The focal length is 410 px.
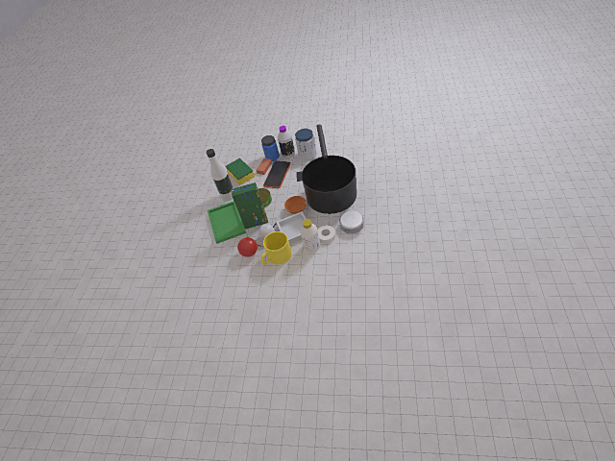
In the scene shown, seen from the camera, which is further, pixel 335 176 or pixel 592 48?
pixel 592 48

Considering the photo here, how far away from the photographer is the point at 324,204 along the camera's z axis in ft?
4.890

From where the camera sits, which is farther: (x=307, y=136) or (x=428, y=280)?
(x=307, y=136)

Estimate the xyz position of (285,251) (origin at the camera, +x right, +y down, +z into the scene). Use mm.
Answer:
(-72, 69, 1379)

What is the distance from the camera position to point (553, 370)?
41.94 inches

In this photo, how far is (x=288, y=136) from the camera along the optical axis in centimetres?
170.3

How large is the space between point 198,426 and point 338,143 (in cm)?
120.9

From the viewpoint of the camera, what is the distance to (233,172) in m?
1.705

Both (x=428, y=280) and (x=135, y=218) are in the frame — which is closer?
(x=428, y=280)

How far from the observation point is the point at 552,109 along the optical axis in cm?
172.3

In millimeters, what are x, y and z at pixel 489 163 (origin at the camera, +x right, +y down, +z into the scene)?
(695, -255, 1575)

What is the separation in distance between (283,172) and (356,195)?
0.338m

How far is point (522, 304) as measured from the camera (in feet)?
3.909

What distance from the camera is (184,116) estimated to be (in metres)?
2.108

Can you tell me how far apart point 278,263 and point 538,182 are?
97.3 centimetres

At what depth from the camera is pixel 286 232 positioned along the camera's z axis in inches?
58.92

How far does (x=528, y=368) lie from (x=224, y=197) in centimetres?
117.4
